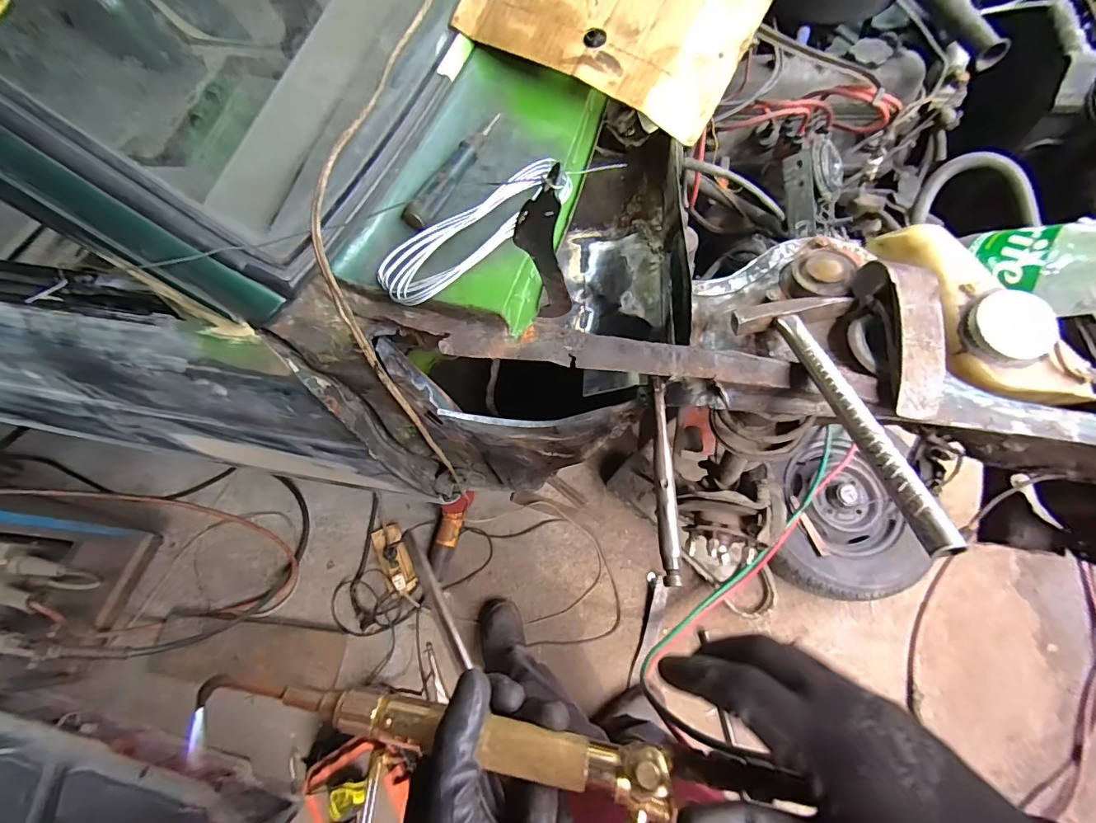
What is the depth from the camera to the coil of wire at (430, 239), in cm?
43.0
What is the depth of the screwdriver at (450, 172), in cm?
45.7
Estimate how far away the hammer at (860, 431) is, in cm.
39.0
